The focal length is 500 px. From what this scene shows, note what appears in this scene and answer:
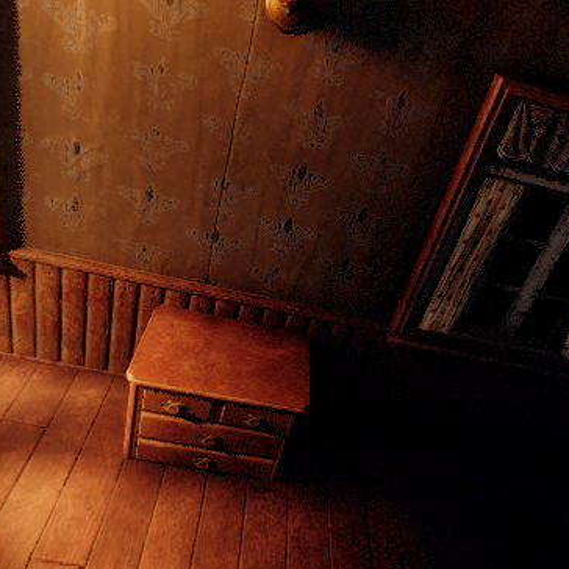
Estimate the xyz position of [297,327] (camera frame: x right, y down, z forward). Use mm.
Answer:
(92, 276, 3258)

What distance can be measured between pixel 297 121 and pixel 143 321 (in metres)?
1.61

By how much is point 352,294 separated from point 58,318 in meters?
1.88

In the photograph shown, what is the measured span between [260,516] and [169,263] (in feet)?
5.14

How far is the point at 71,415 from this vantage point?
10.5ft

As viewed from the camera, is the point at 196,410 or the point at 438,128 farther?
the point at 196,410

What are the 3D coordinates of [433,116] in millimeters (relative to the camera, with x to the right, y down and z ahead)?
(783, -880, 2559)

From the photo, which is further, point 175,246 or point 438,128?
point 175,246

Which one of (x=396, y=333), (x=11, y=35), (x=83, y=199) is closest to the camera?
(x=11, y=35)

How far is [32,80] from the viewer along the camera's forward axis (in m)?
2.54

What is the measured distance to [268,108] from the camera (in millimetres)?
2570

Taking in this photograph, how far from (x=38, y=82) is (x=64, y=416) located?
193 centimetres

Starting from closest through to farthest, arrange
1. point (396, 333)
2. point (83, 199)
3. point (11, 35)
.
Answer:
point (11, 35), point (83, 199), point (396, 333)

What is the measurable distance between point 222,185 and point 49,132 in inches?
36.7

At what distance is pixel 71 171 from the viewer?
279 cm

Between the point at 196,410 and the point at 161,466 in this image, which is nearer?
the point at 196,410

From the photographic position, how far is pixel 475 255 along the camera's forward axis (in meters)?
2.94

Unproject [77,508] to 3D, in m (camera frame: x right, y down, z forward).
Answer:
(-1.08, 1.17, 2.71)

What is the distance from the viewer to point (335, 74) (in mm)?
2470

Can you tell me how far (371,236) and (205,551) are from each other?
193 cm

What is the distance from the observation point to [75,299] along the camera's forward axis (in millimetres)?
3189

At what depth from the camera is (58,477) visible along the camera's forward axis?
2.83 meters

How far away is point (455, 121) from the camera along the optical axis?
8.42 ft
